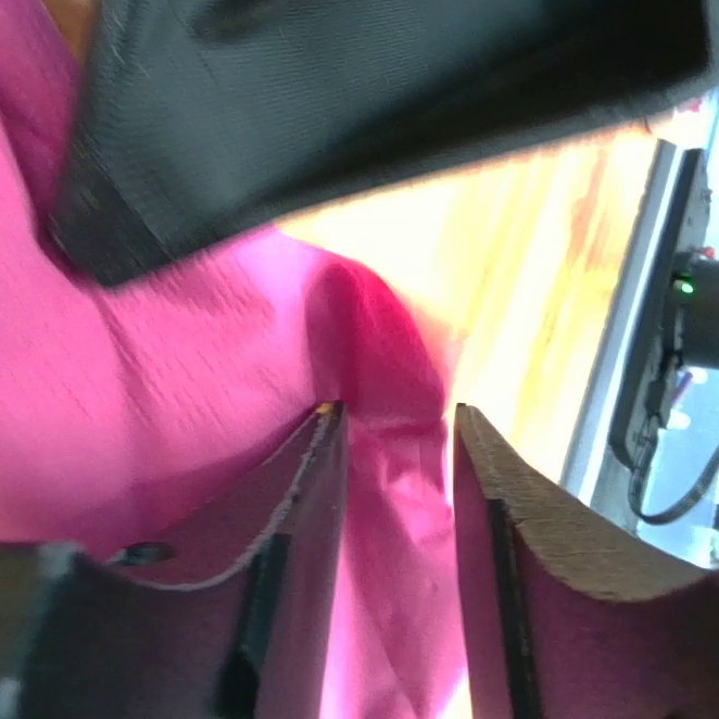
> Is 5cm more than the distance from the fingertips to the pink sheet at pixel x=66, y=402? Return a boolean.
false
